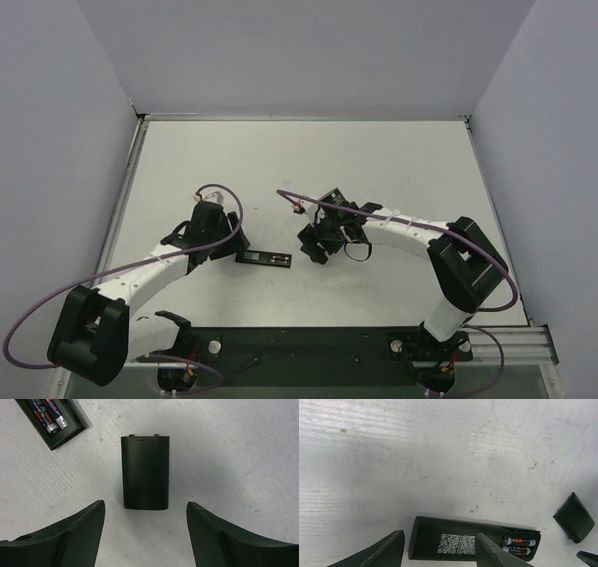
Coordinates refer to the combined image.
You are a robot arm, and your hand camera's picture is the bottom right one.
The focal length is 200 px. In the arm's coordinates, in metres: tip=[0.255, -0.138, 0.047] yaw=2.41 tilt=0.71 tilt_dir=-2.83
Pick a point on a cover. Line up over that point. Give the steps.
Cover: at (573, 516)
Spot straight below the gripper: (430, 527)
Offset right in the image ≈ 0.190 m
Offset up in the image ≈ -0.015 m, after correcting for the viewing angle (in raw pixels, the point is above the landing spot)
Image right, in the arm's axes = (cos(yaw), sin(yaw)) = (cos(2.41), sin(2.41)) = (-0.744, 0.668)
Image up, in the arm's axes = (-sin(yaw), cos(yaw)) = (-0.668, -0.744)
Move = offset right · image right + offset up · image up = 0.190 · (-0.744, 0.668) + (-0.015) · (-0.668, -0.744) = (-0.131, 0.138) m
New position = tip + move = (0.255, -0.138) + (-0.131, 0.138) = (0.124, 0.000) m
Distance to move = √((-0.131)² + 0.138²) = 0.190 m
Lined up before moving (within 0.02 m)? 0.190 ≥ 0.02, so no
